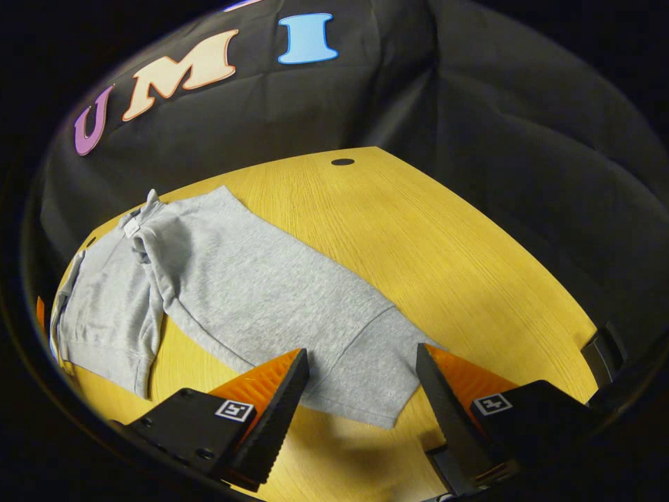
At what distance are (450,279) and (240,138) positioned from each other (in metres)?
0.649

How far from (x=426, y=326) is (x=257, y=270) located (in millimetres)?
182

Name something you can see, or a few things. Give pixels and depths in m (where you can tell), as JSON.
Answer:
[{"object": "bare wooden table", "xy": [457, 258], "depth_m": 0.230}, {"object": "black bracket", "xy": [603, 356]}]

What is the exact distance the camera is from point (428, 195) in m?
0.356

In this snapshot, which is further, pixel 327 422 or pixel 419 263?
pixel 419 263

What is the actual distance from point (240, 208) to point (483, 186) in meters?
0.691

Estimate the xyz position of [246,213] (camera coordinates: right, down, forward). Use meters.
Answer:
(-0.139, -0.066, 0.328)

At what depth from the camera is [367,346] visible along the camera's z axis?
159 mm

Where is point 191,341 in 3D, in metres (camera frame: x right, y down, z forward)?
(-0.145, 0.098, 0.169)

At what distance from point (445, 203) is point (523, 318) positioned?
0.810 feet

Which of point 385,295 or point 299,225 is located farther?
point 299,225

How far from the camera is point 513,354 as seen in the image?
127 millimetres

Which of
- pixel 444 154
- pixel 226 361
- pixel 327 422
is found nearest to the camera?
pixel 327 422

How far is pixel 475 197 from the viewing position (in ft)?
2.040

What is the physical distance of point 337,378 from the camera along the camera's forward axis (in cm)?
14.0

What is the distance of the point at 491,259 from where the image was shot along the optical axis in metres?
0.223

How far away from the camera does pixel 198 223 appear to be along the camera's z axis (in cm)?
32.3

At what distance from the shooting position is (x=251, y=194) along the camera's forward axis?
0.403m
